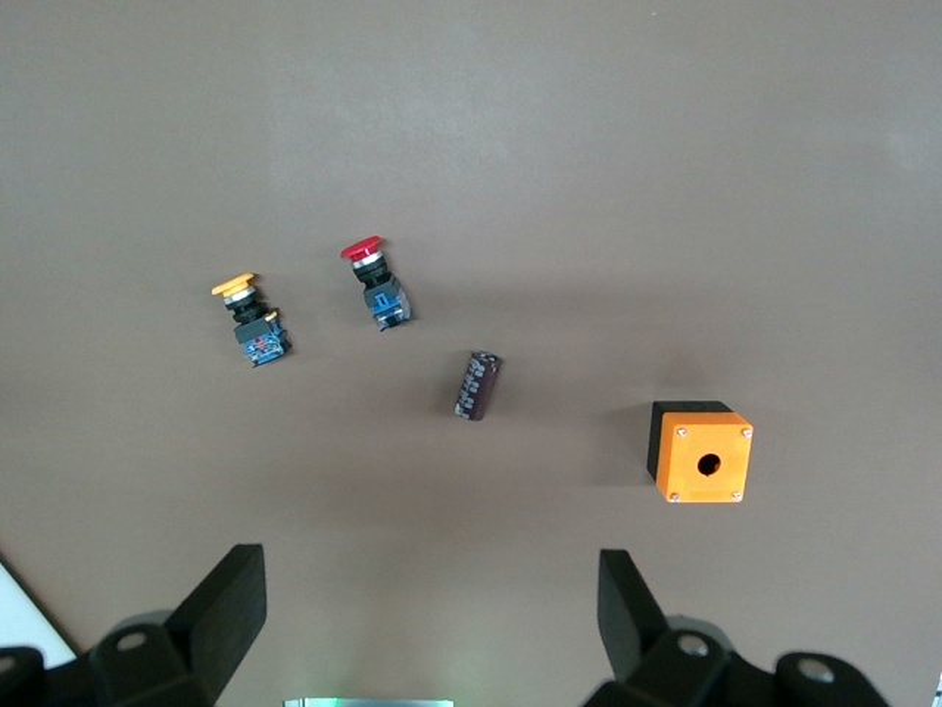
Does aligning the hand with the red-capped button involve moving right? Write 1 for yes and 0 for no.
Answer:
0
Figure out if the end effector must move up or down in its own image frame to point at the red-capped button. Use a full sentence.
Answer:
To point straight at the red-capped button, the robot's hand shifts in its camera picture up.
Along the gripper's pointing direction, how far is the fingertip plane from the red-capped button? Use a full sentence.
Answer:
The remaining forward travel before the fingers are even with the red-capped button is 338 millimeters.
